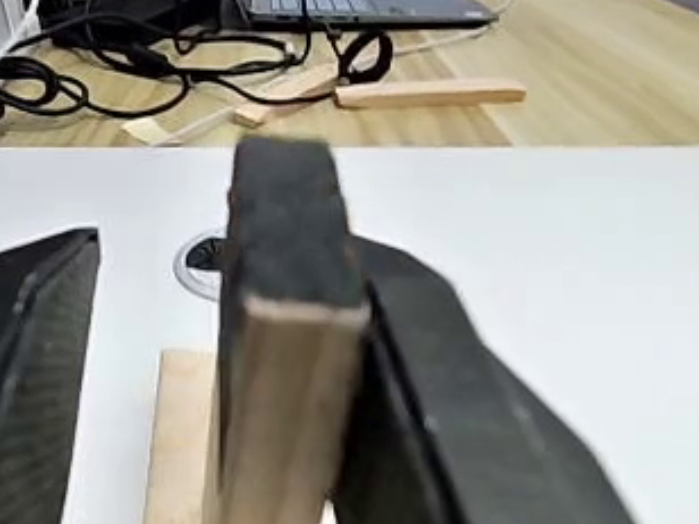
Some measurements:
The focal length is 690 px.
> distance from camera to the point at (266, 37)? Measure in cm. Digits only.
64.5
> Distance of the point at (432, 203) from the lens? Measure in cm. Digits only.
36.5
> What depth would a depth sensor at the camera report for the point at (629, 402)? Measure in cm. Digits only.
25.6
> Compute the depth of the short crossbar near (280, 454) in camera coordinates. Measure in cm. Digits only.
7.4
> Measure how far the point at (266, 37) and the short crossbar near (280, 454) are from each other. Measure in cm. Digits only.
62.2
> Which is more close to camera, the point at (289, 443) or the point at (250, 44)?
point at (289, 443)
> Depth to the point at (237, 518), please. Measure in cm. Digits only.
7.9
